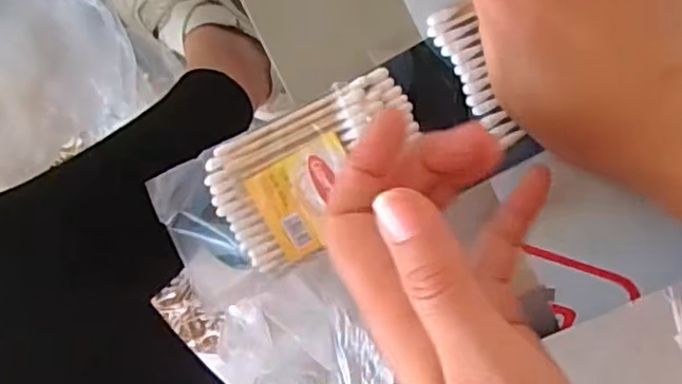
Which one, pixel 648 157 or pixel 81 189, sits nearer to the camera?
pixel 648 157

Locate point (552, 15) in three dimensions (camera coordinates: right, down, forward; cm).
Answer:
(7.1, -5.9, 22.3)

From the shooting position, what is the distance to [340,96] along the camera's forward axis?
267mm

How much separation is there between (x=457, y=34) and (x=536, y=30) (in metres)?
0.05

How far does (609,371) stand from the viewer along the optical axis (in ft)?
2.46

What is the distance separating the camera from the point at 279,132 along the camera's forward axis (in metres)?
0.27

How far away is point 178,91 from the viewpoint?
21.34 inches

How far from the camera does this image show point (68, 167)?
402 millimetres

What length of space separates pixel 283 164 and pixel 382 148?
5.9 cm

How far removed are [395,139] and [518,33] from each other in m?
0.06

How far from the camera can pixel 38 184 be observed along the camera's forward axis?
38.4cm

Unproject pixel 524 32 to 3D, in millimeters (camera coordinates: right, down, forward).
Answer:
(62, -54, 225)

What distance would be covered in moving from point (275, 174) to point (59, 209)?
0.19 metres

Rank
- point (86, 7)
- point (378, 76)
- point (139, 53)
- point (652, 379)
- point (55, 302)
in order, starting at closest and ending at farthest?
point (378, 76) → point (55, 302) → point (86, 7) → point (139, 53) → point (652, 379)

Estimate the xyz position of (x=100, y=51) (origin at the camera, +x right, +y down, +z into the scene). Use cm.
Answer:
(-19.5, -11.4, 53.9)

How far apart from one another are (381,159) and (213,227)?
8.8cm

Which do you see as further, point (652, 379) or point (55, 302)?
point (652, 379)

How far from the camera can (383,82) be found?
0.883 ft

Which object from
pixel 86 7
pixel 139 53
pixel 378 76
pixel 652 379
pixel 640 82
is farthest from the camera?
pixel 652 379

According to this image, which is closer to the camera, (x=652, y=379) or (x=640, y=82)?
(x=640, y=82)

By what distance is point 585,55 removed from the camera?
8.74 inches

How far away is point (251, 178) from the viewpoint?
271 mm
